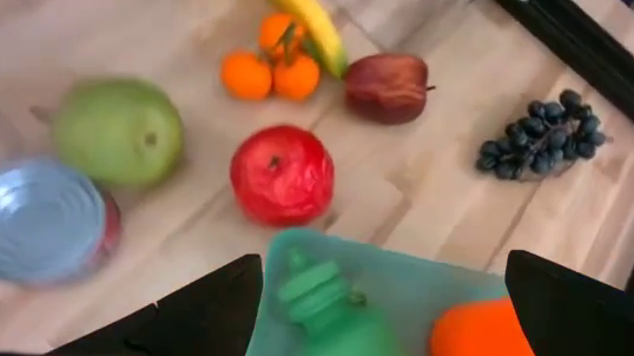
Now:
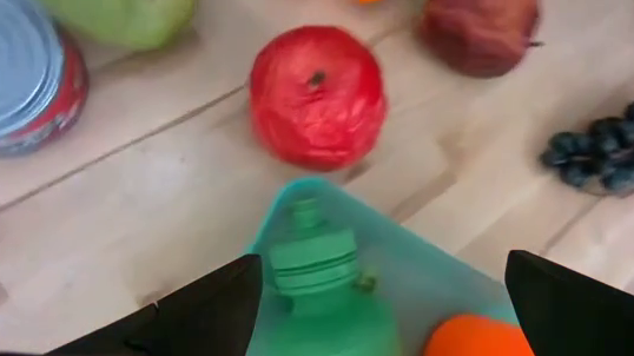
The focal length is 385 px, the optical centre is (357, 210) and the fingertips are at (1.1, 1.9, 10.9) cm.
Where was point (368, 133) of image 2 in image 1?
[323, 187]
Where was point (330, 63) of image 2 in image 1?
[280, 148]
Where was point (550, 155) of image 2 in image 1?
[483, 161]
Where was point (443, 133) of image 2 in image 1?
[389, 172]
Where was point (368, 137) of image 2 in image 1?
[324, 190]
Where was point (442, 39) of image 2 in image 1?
[363, 106]
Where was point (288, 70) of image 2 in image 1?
[253, 162]
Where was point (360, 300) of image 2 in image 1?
[356, 312]
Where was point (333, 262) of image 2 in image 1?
[324, 286]
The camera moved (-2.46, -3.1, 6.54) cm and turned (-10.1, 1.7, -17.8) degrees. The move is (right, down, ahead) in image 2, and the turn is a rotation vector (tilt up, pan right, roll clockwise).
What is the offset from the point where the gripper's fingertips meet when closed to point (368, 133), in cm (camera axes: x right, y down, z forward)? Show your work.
Same point in image 1: (323, 187)
Lens distortion: small
Corrected for the turn = (323, 187) rotated by (10.1, -1.7, 17.8) degrees = (330, 107)
Parallax in x = 330 − 368 = -38 px
Pixels from centre = 330 − 357 = -27 px
Depth = (focal length × move right − pixels from centre × move ahead) ÷ parallax = (385 × (-2.46) − (-27) × 6.54) ÷ (-38) = (-947.1 − (-176.58)) ÷ (-38) = -770.52 ÷ (-38) = 20.3 cm
Right of the camera = (x − centre x) × depth ÷ focal length = (368 − 357) × 20.3 ÷ 385 = 0.6 cm
Down from the camera = (y − centre y) × depth ÷ focal length = (133 − 210) × 20.3 ÷ 385 = -4.1 cm
Offset = (right, down, depth) − fingertips = (0.6, -4.1, 20.3) − (1.1, 1.9, 10.9) = (-0.5, -6.0, 9.4) cm
Would the fingertips close on that exact spot? no
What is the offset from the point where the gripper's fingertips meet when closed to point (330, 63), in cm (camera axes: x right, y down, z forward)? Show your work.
Same point in image 1: (280, 148)
Lens distortion: small
Corrected for the turn = (280, 148) rotated by (10.1, -1.7, 17.8) degrees = (299, 52)
Parallax in x = 299 − 330 = -31 px
Pixels from centre = 299 − 357 = -58 px
Depth = (focal length × move right − pixels from centre × move ahead) ÷ parallax = (385 × (-2.46) − (-58) × 6.54) ÷ (-31) = (-947.1 − (-379.32)) ÷ (-31) = -567.78 ÷ (-31) = 18.3 cm
Right of the camera = (x − centre x) × depth ÷ focal length = (330 − 357) × 18.3 ÷ 385 = -1.3 cm
Down from the camera = (y − centre y) × depth ÷ focal length = (63 − 210) × 18.3 ÷ 385 = -7.0 cm
Offset = (right, down, depth) − fingertips = (-1.3, -7.0, 18.3) − (1.1, 1.9, 10.9) = (-2.4, -8.9, 7.4) cm
Would the fingertips close on that exact spot? no
